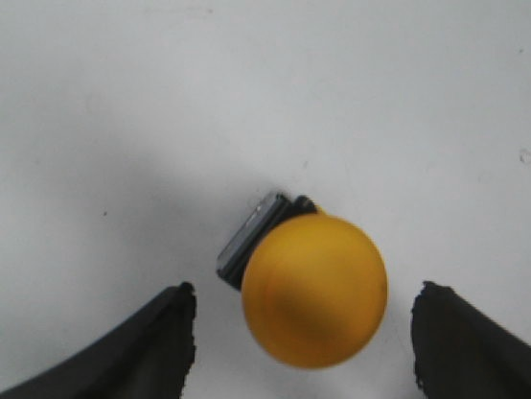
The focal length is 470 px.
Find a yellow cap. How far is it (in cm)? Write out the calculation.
Pixel: (313, 288)
Edge pixels: (261, 345), (368, 237)
Span in the image = sqrt((368 - 261)^2 + (345 - 237)^2) = 152 px
Real span ≈ 3.9 cm
Depth = focal length * real span / span in the image = 470 * 3.9 / 152 = 12.1 cm
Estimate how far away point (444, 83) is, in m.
0.210
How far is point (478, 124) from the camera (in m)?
0.215
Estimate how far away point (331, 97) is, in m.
0.197
